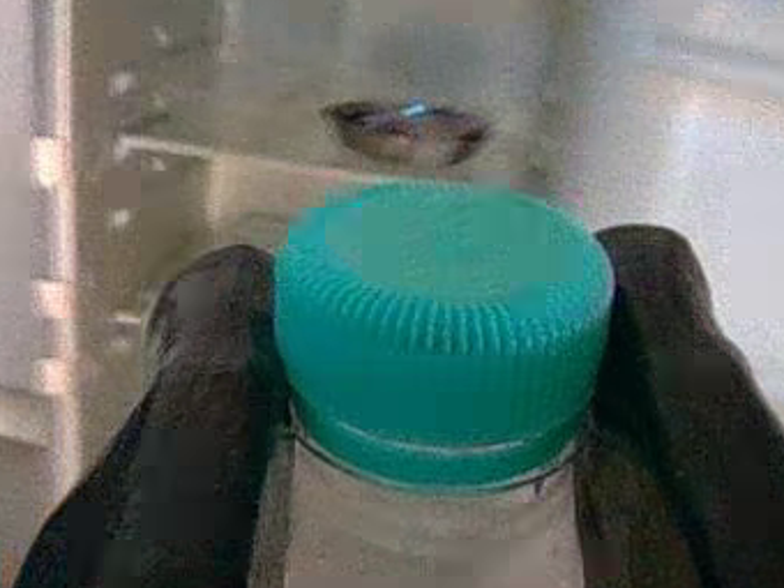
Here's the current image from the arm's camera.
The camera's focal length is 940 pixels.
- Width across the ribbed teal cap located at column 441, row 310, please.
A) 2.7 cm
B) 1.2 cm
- A
